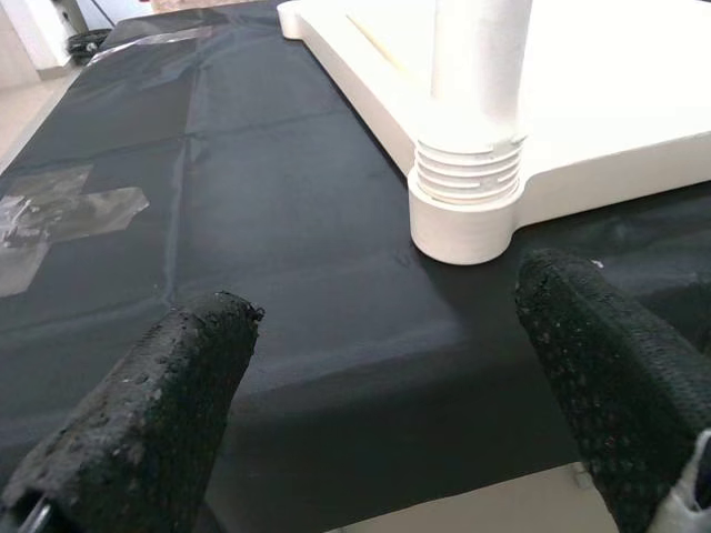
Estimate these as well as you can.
**Distance from camera: which is greater, point (334, 144) or point (690, 360)? Tell me briefly.**
Of point (334, 144) and point (690, 360), the one with the larger depth is point (334, 144).

**Looking at this photo, is point (632, 350) or point (438, 459) farther from where the picture was taken? Tell me briefly.**
Between point (632, 350) and point (438, 459), the greater distance from the camera belongs to point (438, 459).

**What's the distance between point (438, 459) and point (690, 360)? Tell me briefly.**
In the real scene, point (438, 459) and point (690, 360) are separated by 16.9 centimeters, point to point.

**Point (627, 309) or point (437, 365), farther from camera? Tell me briefly.**
Of point (627, 309) and point (437, 365), the one with the larger depth is point (437, 365).

